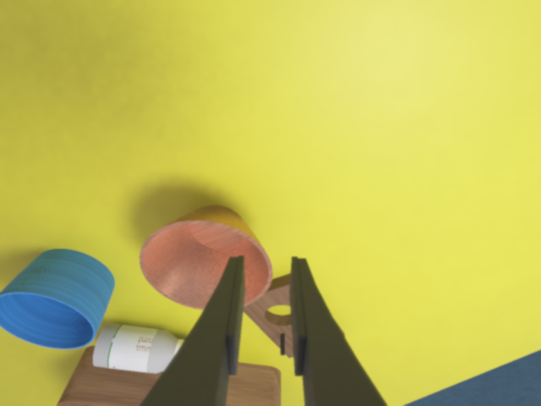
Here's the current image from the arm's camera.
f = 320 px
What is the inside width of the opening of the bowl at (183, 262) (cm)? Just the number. 9
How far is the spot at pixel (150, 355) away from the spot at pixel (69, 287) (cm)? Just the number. 12
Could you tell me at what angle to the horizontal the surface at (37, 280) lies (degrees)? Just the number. 86
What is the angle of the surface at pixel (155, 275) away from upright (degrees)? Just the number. 23
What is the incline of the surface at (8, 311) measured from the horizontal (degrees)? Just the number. 86
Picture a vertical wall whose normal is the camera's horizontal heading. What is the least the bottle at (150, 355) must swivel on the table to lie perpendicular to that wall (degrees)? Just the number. 81
